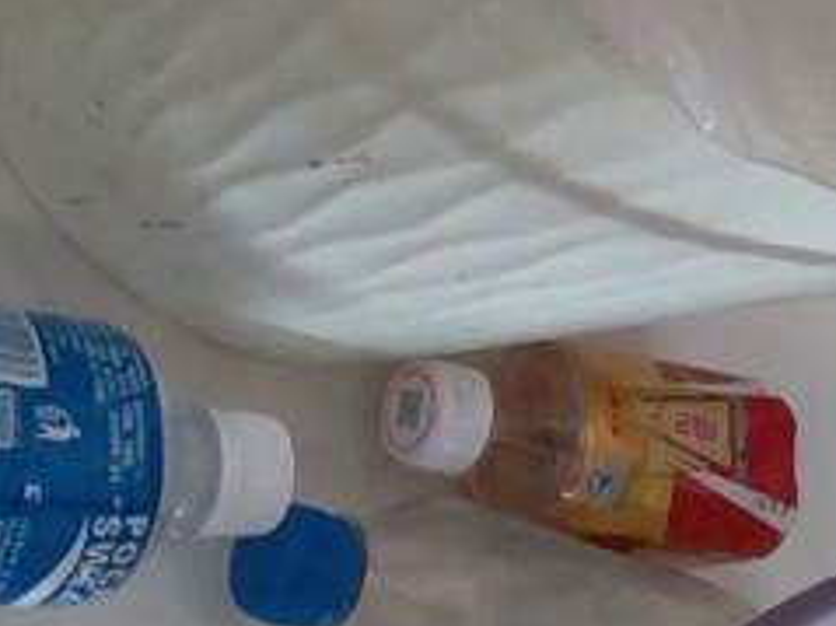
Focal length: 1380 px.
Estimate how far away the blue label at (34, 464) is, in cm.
28.4
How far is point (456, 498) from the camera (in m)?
0.371
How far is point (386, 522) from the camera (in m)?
0.360
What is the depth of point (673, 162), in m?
0.213
